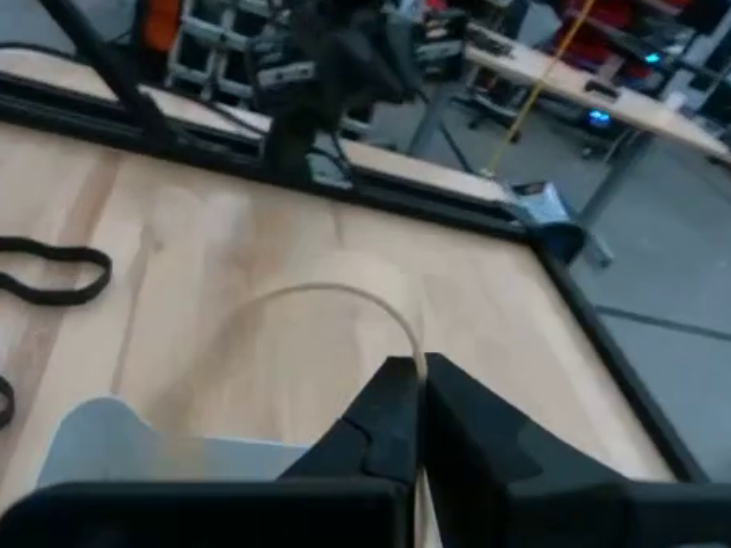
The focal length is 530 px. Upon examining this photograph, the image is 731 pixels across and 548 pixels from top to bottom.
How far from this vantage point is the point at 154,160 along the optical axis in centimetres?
56.3

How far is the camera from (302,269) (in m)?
0.517

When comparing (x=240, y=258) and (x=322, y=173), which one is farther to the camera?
(x=322, y=173)

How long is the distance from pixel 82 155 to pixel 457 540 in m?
0.560

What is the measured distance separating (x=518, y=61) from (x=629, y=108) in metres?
0.633

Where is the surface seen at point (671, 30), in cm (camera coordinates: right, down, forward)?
(213.2, -170.0, 369.5)

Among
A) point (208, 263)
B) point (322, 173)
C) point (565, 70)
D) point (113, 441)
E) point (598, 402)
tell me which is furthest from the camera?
point (565, 70)

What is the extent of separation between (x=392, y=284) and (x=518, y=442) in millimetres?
489

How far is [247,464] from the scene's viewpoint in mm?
293

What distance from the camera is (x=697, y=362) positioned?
2.446 meters

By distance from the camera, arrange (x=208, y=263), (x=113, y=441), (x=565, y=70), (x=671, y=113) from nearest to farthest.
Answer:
(x=113, y=441)
(x=208, y=263)
(x=565, y=70)
(x=671, y=113)

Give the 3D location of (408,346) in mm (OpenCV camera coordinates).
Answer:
(40, 68, 492)

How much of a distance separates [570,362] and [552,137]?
3791 mm

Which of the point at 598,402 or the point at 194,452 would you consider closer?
the point at 194,452

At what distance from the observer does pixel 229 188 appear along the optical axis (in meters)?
0.578

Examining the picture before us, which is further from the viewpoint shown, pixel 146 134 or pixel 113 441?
pixel 146 134

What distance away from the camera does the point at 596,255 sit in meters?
2.828

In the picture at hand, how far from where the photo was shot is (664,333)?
8.350ft

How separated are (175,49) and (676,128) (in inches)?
91.23

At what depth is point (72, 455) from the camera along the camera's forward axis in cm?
24.5

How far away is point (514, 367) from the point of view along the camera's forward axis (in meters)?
0.525

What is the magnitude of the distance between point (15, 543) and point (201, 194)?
543mm

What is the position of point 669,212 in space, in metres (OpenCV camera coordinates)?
(2.270, -0.456, 3.945)
